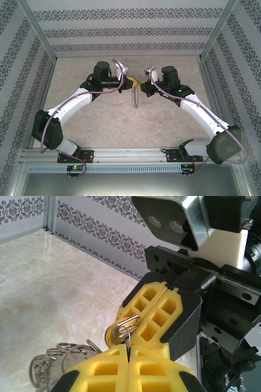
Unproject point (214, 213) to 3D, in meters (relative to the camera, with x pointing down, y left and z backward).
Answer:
(-0.040, -0.042, -0.078)

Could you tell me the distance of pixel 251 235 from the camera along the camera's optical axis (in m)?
0.142

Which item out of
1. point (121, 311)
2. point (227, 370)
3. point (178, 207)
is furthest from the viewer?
point (227, 370)

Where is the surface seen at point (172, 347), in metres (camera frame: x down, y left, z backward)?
(0.035, -0.030, -0.108)

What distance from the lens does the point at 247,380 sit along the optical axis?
0.496 metres

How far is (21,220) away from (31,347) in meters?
0.491

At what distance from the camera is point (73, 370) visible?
6.4 centimetres

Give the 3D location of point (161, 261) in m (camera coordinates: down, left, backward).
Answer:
(-0.030, -0.030, -0.143)

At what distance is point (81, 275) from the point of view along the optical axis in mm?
545

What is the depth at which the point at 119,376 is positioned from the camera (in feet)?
0.198

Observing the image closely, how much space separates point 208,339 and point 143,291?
20.11 inches

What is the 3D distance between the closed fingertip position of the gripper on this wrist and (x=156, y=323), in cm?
3.3

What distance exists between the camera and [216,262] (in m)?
0.123

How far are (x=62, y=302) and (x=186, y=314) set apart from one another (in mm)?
399

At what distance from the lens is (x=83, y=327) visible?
0.409 m

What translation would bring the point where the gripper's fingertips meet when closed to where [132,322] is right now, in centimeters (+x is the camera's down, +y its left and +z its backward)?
(-1.5, -0.2, -1.9)

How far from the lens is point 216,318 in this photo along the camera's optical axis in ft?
0.430

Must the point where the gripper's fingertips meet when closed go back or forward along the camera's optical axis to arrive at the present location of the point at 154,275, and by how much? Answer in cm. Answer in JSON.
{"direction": "forward", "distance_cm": 3.9}

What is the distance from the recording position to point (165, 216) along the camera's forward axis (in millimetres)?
89

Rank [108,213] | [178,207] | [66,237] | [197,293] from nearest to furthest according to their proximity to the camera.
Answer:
[178,207] < [197,293] < [108,213] < [66,237]

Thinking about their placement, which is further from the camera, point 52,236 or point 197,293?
point 52,236

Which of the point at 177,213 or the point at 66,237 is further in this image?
the point at 66,237

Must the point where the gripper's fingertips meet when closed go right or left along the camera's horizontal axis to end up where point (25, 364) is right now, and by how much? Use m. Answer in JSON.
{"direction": "left", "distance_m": 0.197}

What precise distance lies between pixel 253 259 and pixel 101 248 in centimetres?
64.6

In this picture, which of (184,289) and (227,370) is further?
(227,370)

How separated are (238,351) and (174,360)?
13.70 inches

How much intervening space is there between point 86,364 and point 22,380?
0.306 metres
